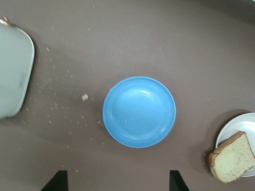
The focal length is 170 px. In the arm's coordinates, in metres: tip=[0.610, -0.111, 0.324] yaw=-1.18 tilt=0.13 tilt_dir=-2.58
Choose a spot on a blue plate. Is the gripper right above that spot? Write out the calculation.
Blue plate: at (139, 111)
Spot straight below the gripper: (123, 106)
Gap right in the picture: about 0.044 m
Gap up in the picture: about -0.016 m
Picture right, in the arm's axes = (cos(yaw), sin(yaw)) = (cos(-1.18), sin(-1.18)) = (0.381, -0.925)
Picture up, in the arm's axes = (-sin(yaw), cos(yaw)) = (0.925, 0.381)
Move = gap right * picture right + gap up * picture up = 0.044 * (0.381, -0.925) + (-0.016) * (0.925, 0.381) = (0.002, -0.047) m
Goal = tip + move = (0.610, -0.111) + (0.002, -0.047) = (0.612, -0.158) m
Distance to move = sqrt(0.002^2 + (-0.047)^2) = 0.047 m
Lined up (within 0.02 m)? 0.047 >= 0.02, so no
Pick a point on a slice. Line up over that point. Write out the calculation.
Slice: at (233, 158)
Spot straight below the gripper: (123, 106)
Gap right in the picture: about 0.306 m
Gap up in the picture: about -0.151 m
Picture right, in the arm's axes = (cos(yaw), sin(yaw)) = (cos(-1.18), sin(-1.18)) = (0.381, -0.925)
Picture up, in the arm's axes = (-sin(yaw), cos(yaw)) = (0.925, 0.381)
Move = gap right * picture right + gap up * picture up = 0.306 * (0.381, -0.925) + (-0.151) * (0.925, 0.381) = (-0.023, -0.341) m
Goal = tip + move = (0.610, -0.111) + (-0.023, -0.341) = (0.587, -0.452) m
Distance to move = sqrt((-0.023)^2 + (-0.341)^2) = 0.342 m
Lined up before the move (within 0.02 m)? 0.342 >= 0.02, so no
